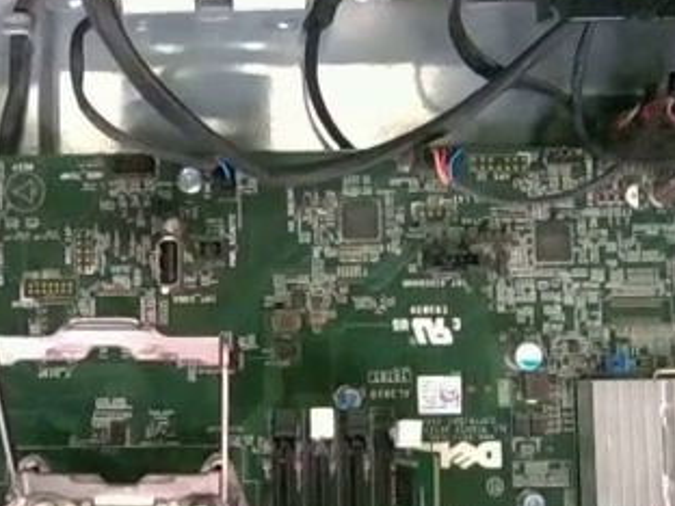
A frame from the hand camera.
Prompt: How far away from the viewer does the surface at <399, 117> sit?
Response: Around 287 mm

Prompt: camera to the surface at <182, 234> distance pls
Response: Around 251 mm

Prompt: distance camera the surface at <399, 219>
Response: Around 269 mm

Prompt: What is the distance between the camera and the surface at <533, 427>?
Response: Around 264 mm

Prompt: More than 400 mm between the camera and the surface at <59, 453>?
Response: Nope

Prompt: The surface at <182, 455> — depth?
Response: Around 249 mm

